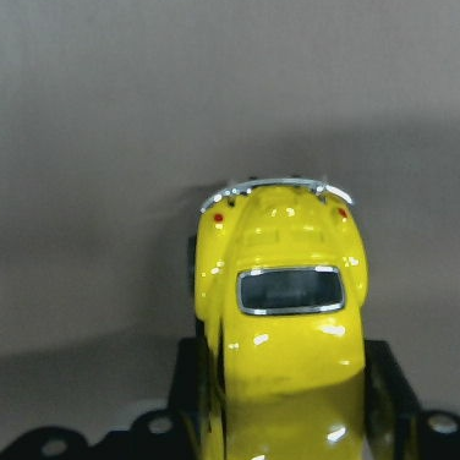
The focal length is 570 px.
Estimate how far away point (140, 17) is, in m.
0.160
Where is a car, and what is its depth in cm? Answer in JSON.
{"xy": [279, 253], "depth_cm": 14.1}
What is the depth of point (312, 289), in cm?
13.8
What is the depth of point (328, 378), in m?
0.133
